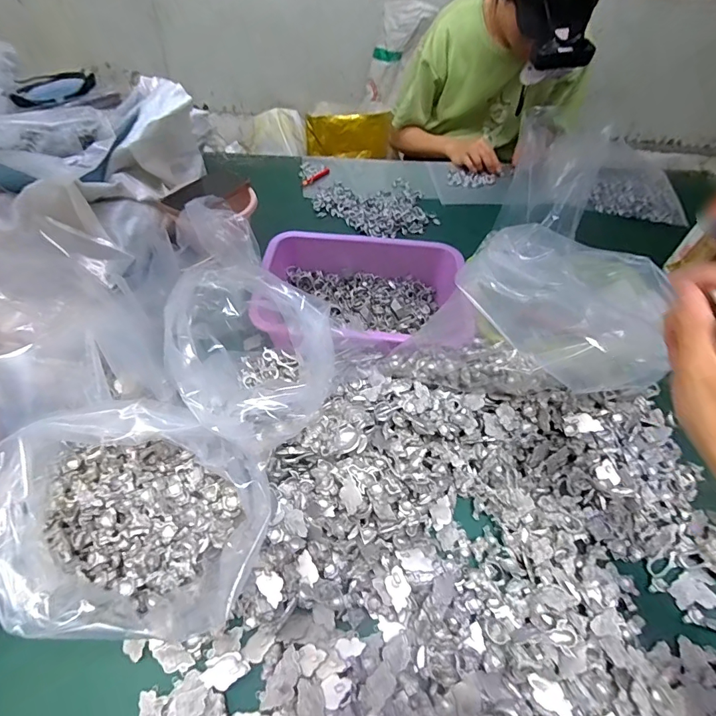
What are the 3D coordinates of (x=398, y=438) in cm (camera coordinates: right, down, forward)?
(4.4, 9.0, 47.6)

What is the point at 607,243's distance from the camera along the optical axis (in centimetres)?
96.3

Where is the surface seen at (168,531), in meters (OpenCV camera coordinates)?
(-0.176, 0.161, 0.378)

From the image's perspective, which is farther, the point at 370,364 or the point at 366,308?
the point at 366,308

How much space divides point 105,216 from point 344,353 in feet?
1.449

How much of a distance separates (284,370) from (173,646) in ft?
0.989

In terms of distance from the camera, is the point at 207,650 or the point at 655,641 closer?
the point at 207,650

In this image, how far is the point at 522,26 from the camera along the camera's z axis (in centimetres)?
82.6

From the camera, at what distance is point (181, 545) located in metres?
0.381

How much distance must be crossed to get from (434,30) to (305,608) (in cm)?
114.2

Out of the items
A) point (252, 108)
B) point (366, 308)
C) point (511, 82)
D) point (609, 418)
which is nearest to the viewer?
point (609, 418)

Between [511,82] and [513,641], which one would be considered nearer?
[513,641]

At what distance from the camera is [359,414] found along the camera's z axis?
0.479 metres

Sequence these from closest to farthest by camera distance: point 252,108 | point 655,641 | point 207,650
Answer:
1. point 207,650
2. point 655,641
3. point 252,108

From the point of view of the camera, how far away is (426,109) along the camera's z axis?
113.3 cm

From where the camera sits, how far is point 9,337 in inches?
19.54

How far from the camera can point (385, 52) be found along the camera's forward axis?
151.4cm

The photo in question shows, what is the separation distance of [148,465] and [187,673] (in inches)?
7.39

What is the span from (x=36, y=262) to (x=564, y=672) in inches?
30.27

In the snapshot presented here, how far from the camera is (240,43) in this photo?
1606mm

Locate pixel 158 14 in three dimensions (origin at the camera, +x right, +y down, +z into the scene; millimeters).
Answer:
(-689, -1175, 1499)

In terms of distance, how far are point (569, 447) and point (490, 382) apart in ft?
0.379

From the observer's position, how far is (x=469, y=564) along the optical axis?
1.478ft
